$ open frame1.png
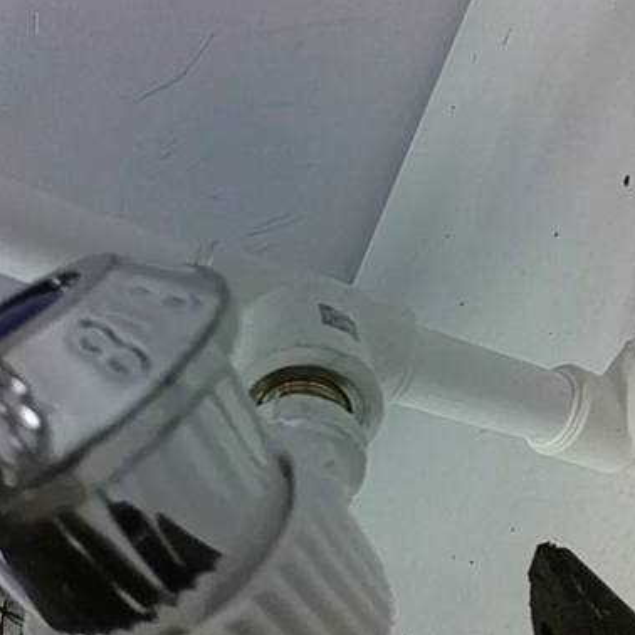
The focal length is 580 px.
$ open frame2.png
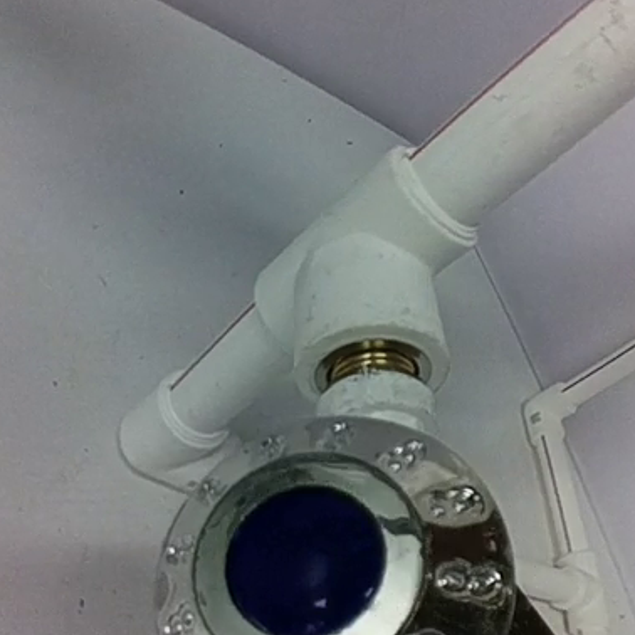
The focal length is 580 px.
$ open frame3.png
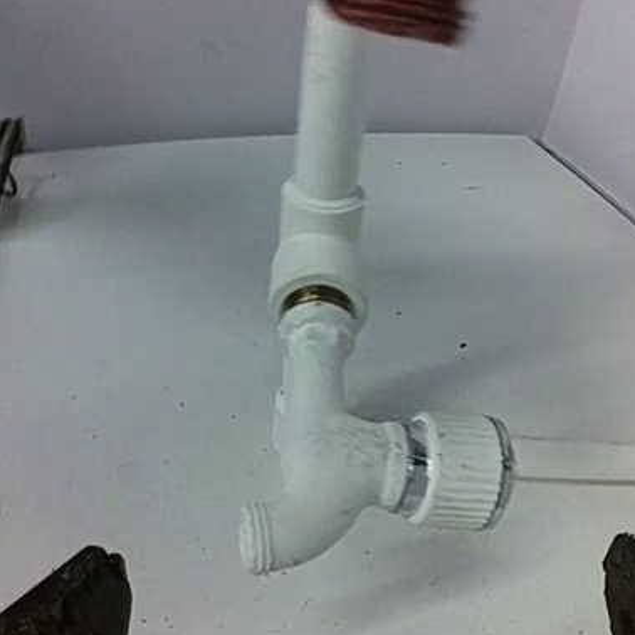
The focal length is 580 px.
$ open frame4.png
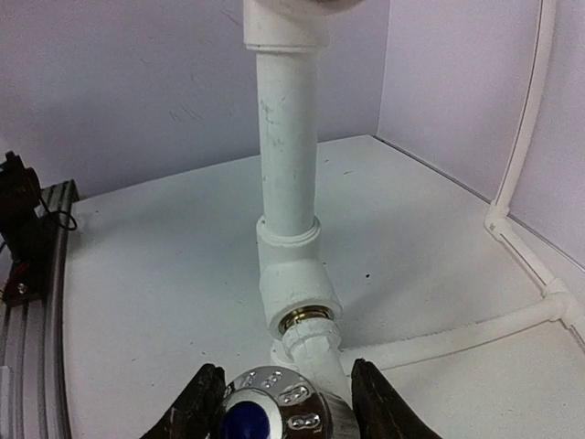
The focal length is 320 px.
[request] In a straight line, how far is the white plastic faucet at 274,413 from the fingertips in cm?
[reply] 2.6 cm
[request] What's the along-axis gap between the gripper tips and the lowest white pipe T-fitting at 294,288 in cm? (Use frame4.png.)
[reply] 5.5 cm
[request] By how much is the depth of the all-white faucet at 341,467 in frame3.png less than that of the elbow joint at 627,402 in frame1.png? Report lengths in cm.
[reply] 3.0 cm
